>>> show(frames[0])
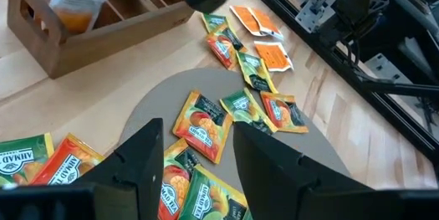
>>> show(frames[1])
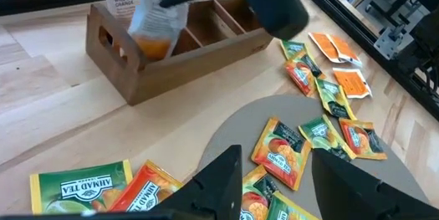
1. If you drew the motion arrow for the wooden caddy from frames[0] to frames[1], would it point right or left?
right
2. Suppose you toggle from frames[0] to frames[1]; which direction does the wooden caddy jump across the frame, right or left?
right
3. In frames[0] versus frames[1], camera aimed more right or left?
right
